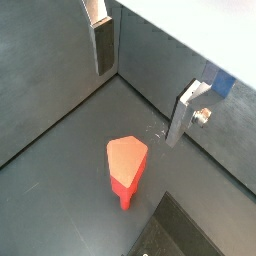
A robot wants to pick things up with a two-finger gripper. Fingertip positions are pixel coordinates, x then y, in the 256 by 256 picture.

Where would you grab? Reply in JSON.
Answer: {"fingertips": [[101, 169], [152, 168]]}

